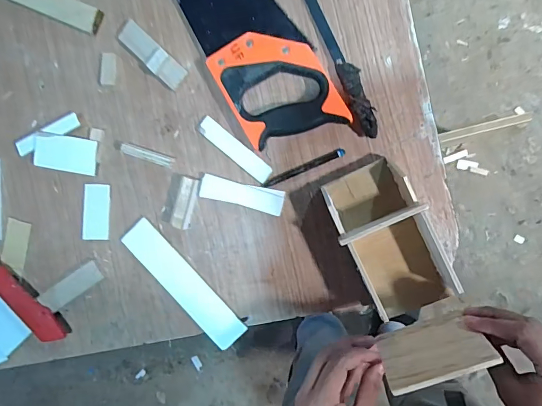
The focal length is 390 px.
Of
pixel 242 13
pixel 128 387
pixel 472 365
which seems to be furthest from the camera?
pixel 128 387

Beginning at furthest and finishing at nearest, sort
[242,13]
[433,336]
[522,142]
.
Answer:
[522,142] → [242,13] → [433,336]

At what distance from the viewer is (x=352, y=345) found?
0.390 m

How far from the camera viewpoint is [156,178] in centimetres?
48.3

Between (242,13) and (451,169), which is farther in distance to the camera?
(451,169)

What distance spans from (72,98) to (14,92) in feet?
0.270

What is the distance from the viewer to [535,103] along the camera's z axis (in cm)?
114.4

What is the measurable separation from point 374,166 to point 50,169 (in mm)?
396

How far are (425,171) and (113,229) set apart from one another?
1.265 feet

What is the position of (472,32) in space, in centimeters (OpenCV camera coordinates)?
(59.5, -50.5, 115.4)

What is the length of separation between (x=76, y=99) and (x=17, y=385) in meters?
1.314

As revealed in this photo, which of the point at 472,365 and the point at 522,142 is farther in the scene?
the point at 522,142

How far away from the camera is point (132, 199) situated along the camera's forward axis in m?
0.494

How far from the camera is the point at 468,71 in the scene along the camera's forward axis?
1154mm

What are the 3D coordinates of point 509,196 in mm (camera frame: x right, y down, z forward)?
(704, -18, 1155)

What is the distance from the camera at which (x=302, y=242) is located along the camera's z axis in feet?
1.533

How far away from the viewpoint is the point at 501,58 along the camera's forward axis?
1151 millimetres

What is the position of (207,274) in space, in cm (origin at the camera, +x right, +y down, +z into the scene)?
(-7.9, 8.8, 48.4)

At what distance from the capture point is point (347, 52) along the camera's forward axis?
45.3 centimetres

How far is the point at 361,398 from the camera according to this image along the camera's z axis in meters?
0.361

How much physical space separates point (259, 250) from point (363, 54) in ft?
0.852

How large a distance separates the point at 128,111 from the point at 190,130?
0.274 ft

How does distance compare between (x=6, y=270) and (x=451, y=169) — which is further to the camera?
(x=451, y=169)
